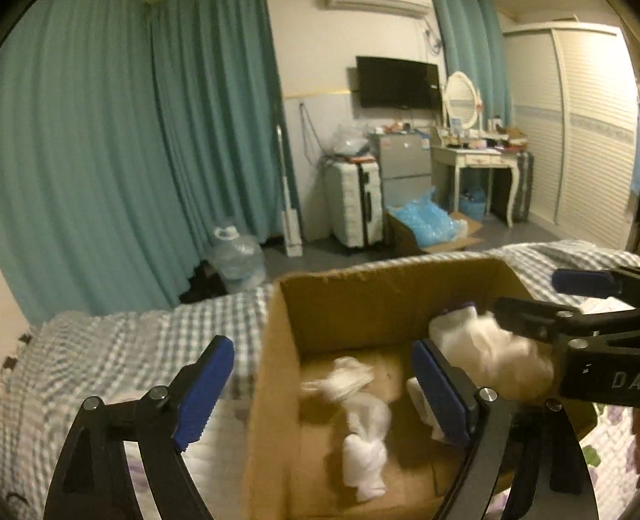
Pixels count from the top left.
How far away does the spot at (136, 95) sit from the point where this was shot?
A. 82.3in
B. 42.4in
B. 42.4in

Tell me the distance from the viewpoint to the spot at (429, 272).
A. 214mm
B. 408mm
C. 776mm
A. 214mm

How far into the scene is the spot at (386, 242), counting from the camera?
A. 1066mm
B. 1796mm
B. 1796mm

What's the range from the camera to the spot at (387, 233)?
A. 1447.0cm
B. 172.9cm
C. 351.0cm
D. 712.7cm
B. 172.9cm

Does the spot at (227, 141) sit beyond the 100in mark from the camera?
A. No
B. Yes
A. No

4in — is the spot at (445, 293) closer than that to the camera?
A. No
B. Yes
A. No

